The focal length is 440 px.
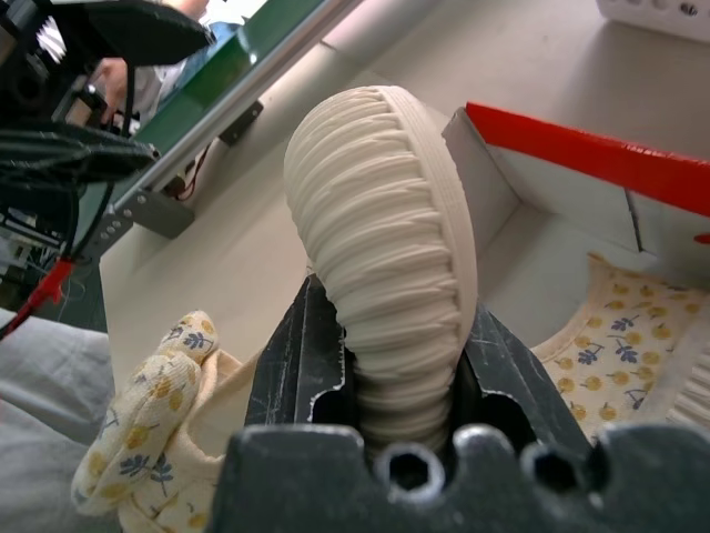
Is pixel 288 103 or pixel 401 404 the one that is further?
pixel 288 103

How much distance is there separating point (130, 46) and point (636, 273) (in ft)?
0.80

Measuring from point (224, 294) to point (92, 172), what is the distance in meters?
0.23

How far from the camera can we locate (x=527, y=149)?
0.18 meters

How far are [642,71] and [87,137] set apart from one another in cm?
27.7

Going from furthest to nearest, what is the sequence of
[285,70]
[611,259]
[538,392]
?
[285,70] > [611,259] > [538,392]

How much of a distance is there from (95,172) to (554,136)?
0.559 ft

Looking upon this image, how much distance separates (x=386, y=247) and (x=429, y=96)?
1.003 ft

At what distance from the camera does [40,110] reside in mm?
178

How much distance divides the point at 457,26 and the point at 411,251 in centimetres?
35.2

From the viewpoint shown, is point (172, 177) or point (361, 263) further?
point (172, 177)

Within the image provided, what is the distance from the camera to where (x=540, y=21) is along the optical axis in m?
0.30

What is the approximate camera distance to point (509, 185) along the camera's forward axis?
0.23 meters

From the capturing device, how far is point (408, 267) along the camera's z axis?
61 millimetres

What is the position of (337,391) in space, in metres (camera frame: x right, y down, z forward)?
(-0.002, 0.017, 0.059)

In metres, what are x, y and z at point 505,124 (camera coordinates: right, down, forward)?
(0.061, -0.056, 0.176)

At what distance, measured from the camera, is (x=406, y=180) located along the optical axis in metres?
0.07

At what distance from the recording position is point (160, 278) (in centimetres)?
47.1

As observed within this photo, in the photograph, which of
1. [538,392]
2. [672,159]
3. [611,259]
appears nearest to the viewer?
[538,392]

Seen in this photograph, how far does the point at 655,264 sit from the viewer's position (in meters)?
0.19

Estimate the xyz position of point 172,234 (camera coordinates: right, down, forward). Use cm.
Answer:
(-19.9, -3.4, 48.3)

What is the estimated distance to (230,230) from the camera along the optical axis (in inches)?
16.72

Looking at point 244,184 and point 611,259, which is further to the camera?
point 244,184
